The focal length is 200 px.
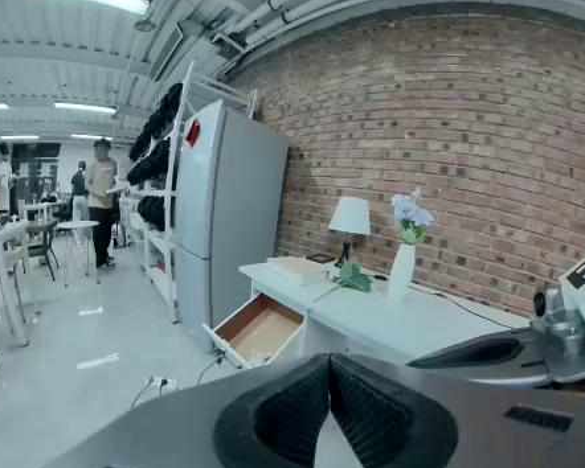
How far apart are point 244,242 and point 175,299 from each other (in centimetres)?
82.8

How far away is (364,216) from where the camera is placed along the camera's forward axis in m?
0.92

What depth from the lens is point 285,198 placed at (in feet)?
4.86

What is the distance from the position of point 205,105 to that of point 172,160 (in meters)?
0.66

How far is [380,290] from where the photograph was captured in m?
0.72

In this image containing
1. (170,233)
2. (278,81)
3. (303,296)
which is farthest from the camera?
(278,81)

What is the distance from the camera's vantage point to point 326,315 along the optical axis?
1.718ft

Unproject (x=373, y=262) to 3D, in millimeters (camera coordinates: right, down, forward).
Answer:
(447, 152, 1031)

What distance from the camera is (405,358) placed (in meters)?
0.36

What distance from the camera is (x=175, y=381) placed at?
893 millimetres

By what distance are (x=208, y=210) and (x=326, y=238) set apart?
701 mm

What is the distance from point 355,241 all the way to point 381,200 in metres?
0.28

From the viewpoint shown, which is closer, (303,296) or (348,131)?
(303,296)

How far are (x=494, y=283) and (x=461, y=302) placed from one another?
20.2cm

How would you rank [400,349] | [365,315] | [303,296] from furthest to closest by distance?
[303,296] > [365,315] > [400,349]

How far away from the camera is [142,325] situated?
134.7cm

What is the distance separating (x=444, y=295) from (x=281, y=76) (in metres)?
2.00

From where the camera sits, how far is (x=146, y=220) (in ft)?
5.23

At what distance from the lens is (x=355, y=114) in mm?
1103

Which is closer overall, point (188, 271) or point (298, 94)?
point (188, 271)

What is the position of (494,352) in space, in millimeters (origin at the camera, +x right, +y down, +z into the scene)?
(150, 86, 88)

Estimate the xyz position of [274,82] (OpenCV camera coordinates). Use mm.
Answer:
(-190, -1331, 1586)

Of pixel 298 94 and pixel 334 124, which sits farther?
pixel 298 94
